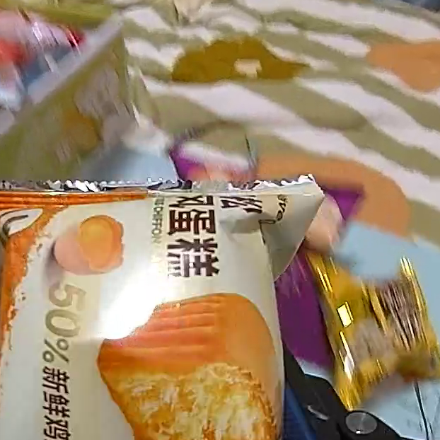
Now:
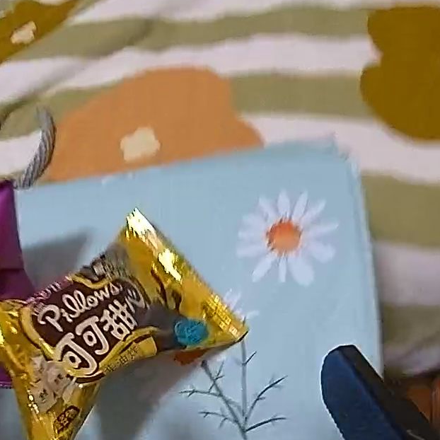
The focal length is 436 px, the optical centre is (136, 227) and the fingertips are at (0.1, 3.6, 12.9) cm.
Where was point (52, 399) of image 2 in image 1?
[367, 358]
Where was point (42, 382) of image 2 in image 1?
[365, 341]
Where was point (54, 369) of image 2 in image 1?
[380, 335]
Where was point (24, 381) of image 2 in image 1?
[342, 335]
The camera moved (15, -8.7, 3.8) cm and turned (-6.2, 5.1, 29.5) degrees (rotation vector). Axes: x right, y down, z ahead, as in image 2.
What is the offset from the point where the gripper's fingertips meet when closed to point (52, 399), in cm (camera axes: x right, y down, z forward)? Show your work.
Same point in image 1: (367, 358)
Lens distortion: too large to triangulate
Depth ≈ 16.6 cm
Right of the camera ≈ -3.4 cm
Down from the camera ≈ 7.0 cm
From the fingertips = (right, down, depth) − fingertips = (-3.4, 7.0, 16.6) − (0.1, 3.6, 12.9) = (-3.5, 3.4, 3.7) cm
Between the fingers? no
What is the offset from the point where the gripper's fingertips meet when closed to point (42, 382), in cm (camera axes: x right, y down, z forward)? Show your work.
Same point in image 1: (365, 341)
Lens distortion: too large to triangulate
Depth ≈ 16.8 cm
Right of the camera ≈ -3.9 cm
Down from the camera ≈ 6.4 cm
From the fingertips = (right, down, depth) − fingertips = (-3.9, 6.4, 16.8) − (0.1, 3.6, 12.9) = (-4.0, 2.8, 3.9) cm
Between the fingers? no
